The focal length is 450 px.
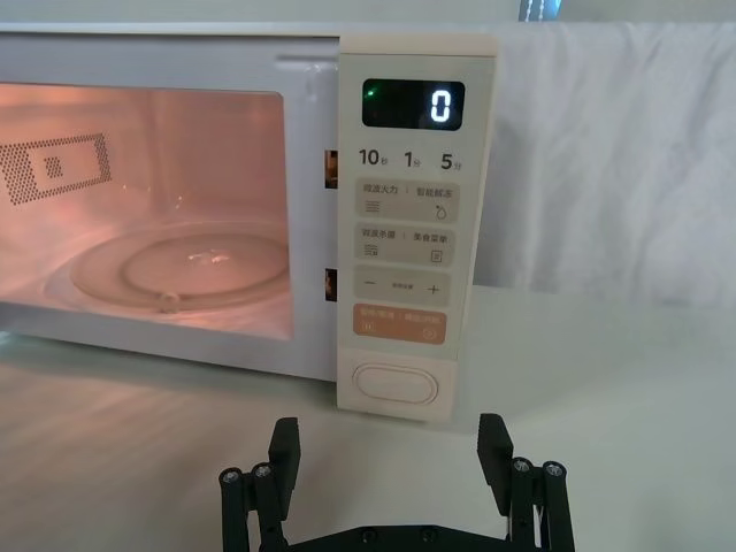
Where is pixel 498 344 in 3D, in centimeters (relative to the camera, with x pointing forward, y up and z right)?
(43.6, -6.3, 12.7)

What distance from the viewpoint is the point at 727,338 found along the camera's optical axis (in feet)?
1.507

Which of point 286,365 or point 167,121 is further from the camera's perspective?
point 167,121

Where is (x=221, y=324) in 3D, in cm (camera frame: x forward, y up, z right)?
(35.9, -3.7, -11.6)

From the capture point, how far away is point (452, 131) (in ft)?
0.778

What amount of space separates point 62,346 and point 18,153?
0.175 m

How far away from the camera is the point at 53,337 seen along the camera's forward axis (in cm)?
38.1

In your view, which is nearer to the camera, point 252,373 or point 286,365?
point 286,365

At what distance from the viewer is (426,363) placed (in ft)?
0.963

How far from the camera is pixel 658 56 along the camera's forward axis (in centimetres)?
50.8

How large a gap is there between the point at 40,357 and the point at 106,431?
0.132 m

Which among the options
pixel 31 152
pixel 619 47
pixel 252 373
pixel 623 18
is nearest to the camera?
pixel 252 373

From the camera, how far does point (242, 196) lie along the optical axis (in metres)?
0.612

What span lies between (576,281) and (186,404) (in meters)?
0.515

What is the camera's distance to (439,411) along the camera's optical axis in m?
0.307

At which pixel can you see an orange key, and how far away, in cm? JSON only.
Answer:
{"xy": [399, 324], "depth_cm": 28.6}

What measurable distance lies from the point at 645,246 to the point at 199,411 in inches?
22.21

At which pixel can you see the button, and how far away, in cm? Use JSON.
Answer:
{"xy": [395, 386], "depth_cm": 30.5}

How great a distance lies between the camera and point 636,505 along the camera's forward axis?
27.3 centimetres
